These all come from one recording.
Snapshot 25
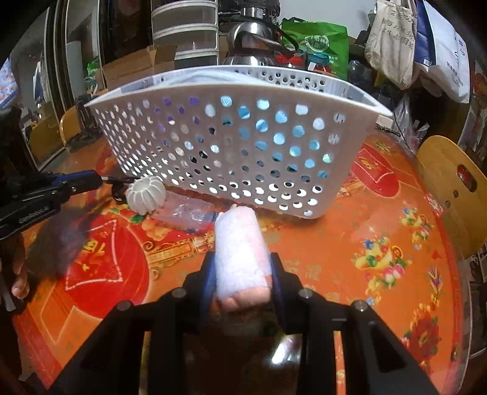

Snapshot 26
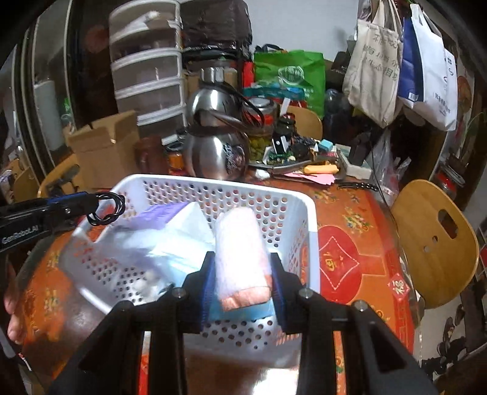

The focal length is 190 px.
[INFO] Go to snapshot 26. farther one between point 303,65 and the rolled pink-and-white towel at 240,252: point 303,65
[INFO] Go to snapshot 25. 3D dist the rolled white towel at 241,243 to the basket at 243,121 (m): 0.078
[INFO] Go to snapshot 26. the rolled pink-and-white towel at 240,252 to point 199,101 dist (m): 0.335
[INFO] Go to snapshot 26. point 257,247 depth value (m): 0.118
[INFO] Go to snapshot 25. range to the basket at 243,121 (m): 0.110
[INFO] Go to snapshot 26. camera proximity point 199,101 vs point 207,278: point 207,278
